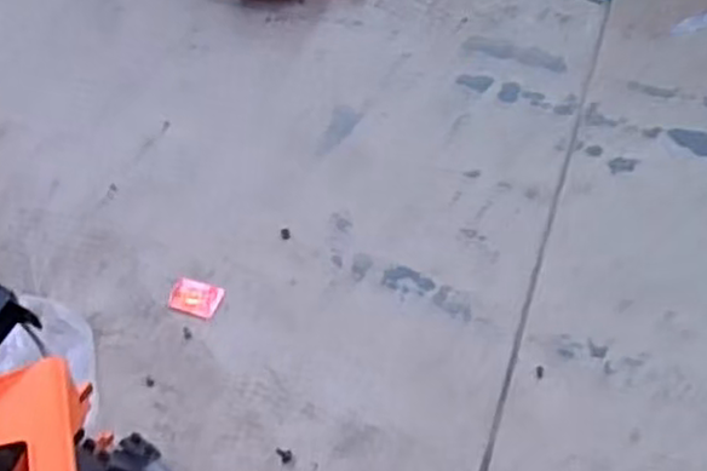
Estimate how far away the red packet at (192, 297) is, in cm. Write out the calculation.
Endpoints: (170, 292), (220, 306)
Physical size ≈ 6.9 cm
Size in pixels = √((220 - 170)² + (306 - 292)²) = 52 px
Focal length ≈ 850 px
Depth = focal length · physical size / size in pixels = 850 · 6.9 / 52 = 112.8 cm
